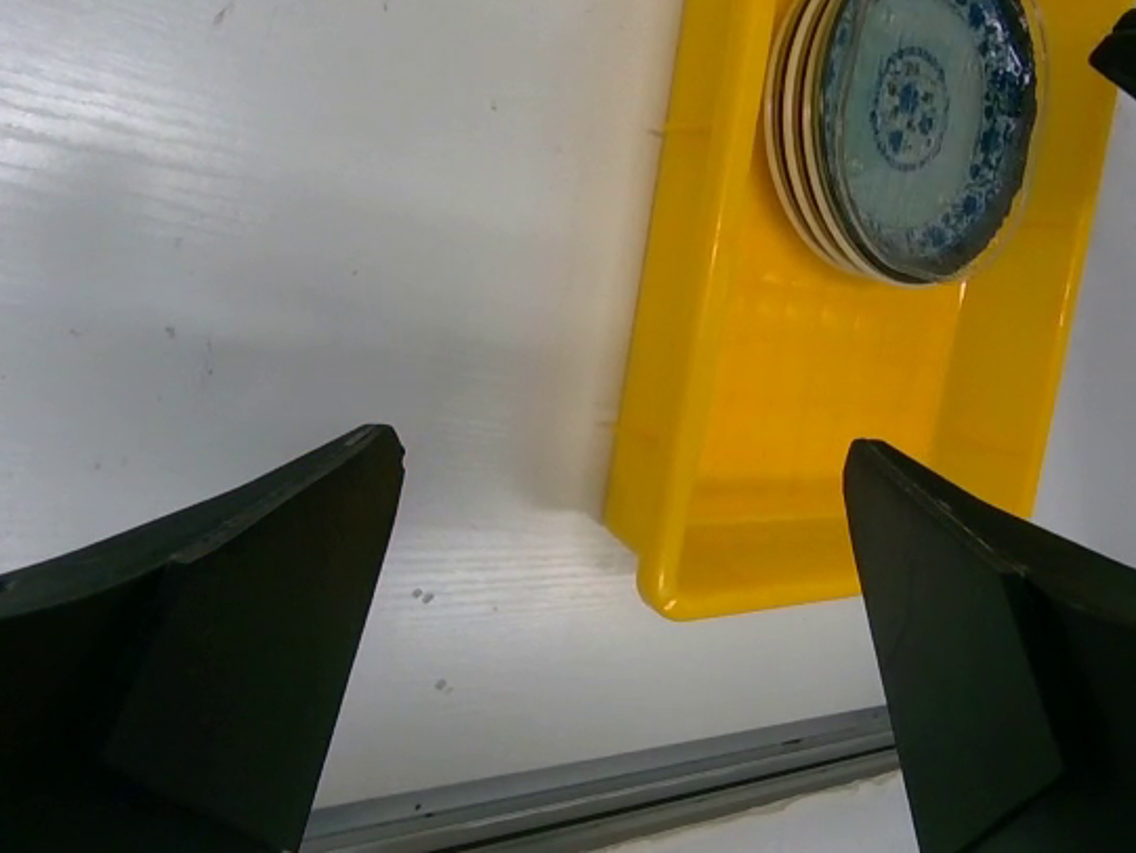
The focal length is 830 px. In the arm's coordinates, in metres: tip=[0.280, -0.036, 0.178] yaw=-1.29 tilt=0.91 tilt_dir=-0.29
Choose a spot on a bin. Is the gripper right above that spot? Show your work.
Bin: pixel (756, 372)
Spot straight below the gripper: (360, 339)
Error right in the image ≈ 0.181 m
Error up in the image ≈ -0.028 m
Image right, in the arm's axes = (cos(yaw), sin(yaw)) = (cos(-1.29), sin(-1.29)) = (0.277, -0.961)
Image up, in the arm's axes = (-sin(yaw), cos(yaw)) = (0.961, 0.277)
Move = error right × image right + error up × image up = 0.181 × (0.277, -0.961) + (-0.028) × (0.961, 0.277) = (0.023, -0.182) m
New position = tip + move = (0.280, -0.036) + (0.023, -0.182) = (0.303, -0.218) m
Length of the move = √(0.023² + (-0.182)²) = 0.183 m
Lined up (within 0.02 m)? 0.183 ≥ 0.02, so no
